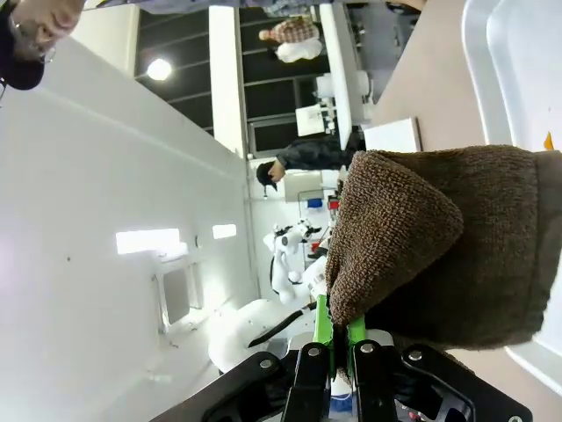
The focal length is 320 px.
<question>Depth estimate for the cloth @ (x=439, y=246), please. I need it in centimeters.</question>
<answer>11.2cm</answer>
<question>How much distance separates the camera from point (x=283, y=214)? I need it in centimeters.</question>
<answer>580.7cm</answer>
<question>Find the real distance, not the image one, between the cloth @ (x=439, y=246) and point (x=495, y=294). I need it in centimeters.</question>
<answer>4.3cm</answer>
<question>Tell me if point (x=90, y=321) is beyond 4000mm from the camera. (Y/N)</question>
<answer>N</answer>
